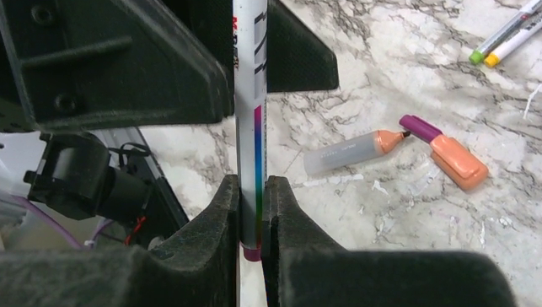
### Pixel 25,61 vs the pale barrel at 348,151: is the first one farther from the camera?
Nope.

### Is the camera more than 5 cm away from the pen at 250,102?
Yep.

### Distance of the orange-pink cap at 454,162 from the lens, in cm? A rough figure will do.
That's 28 cm.

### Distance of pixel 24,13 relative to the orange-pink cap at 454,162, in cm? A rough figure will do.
About 28 cm apart.

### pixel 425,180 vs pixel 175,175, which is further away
Pixel 175,175 is more distant.

